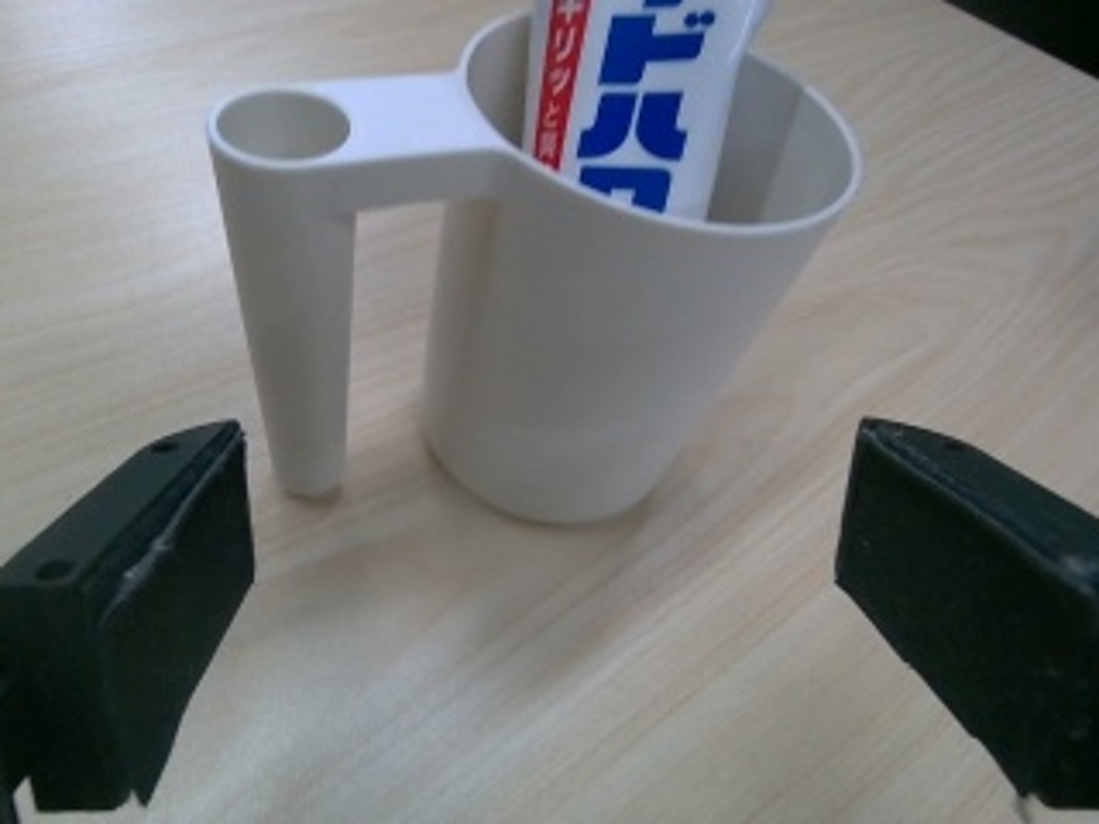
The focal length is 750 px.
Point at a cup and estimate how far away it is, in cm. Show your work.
Position in the image: (623, 324)
Edge pixels: (244, 328), (844, 212)
Size in the image = √((844 − 244)² + (328 − 212)²) = 611 px
Real size ≈ 10.5 cm
Depth = focal length × real size ÷ size in the image = 750 × 10.5 ÷ 611 = 12.9 cm
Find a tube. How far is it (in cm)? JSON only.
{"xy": [640, 97], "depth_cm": 13.5}
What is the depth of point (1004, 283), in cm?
29.2
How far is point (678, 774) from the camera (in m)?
0.161
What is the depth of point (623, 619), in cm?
18.0
